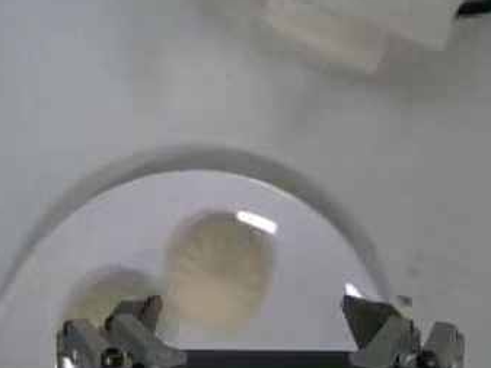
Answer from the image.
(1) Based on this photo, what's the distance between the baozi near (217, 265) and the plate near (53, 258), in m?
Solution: Around 0.128 m.
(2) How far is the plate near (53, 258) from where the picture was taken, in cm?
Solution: 35.9 cm.
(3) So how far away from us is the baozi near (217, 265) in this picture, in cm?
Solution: The camera is 39.2 cm from the baozi near (217, 265).
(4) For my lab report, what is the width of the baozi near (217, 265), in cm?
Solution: Somewhere near 8.6 cm.
